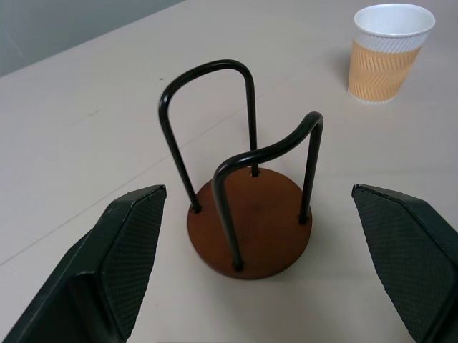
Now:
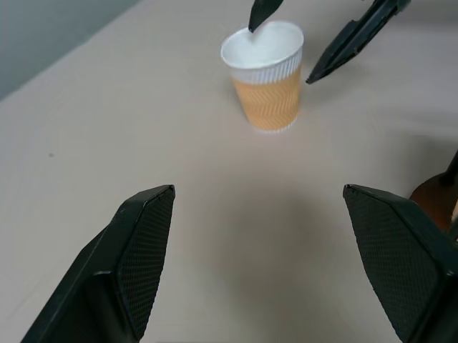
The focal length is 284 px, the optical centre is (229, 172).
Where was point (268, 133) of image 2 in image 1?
[365, 103]
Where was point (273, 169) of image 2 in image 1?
[367, 132]
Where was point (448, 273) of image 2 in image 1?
on the gripper
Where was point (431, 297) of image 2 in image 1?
on the gripper
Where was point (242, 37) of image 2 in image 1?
[372, 9]
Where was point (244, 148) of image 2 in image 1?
[341, 110]
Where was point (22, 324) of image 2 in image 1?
hidden
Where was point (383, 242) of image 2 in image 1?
on the gripper
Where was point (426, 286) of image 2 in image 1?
on the gripper
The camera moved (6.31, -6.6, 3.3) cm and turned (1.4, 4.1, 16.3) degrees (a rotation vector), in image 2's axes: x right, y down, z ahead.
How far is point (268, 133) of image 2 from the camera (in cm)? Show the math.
Match in image 1: (365, 103)
Lens distortion: small
Corrected for the turn = (365, 103) rotated by (-1.4, -4.1, -16.3) degrees = (318, 81)
Parallax in y = 81 − 133 = -52 px
Pixels from centre = 81 − 172 = -91 px
Depth = (focal length × move down − pixels from centre × move ahead) / parallax = (284 × (-6.6) − (-91) × 3.3) / (-52) = (-1874.4 − (-300.3)) / (-52) = -1574.1 / (-52) = 30.3 cm
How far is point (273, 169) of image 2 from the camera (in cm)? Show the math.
Match in image 1: (367, 132)
Lens distortion: small
Corrected for the turn = (367, 132) rotated by (-1.4, -4.1, -16.3) degrees = (327, 107)
Parallax in y = 107 − 169 = -62 px
Pixels from centre = 107 − 172 = -65 px
Depth = (focal length × move down − pixels from centre × move ahead) / parallax = (284 × (-6.6) − (-65) × 3.3) / (-62) = (-1874.4 − (-214.5)) / (-62) = -1659.9 / (-62) = 26.8 cm
